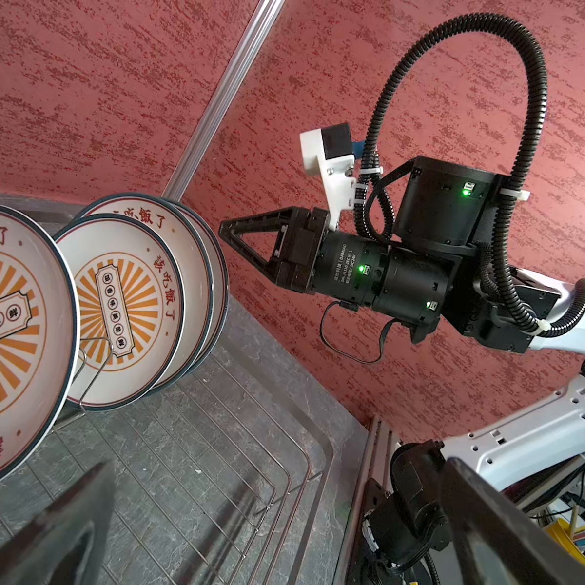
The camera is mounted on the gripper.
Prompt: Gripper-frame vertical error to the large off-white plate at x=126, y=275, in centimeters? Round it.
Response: 5 centimeters down

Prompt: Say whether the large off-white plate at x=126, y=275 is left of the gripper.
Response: yes

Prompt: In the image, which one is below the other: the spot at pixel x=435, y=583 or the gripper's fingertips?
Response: the spot at pixel x=435, y=583

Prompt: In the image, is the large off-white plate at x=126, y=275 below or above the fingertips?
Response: above

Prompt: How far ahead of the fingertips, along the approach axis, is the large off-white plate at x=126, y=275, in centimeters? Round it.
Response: roughly 24 centimeters

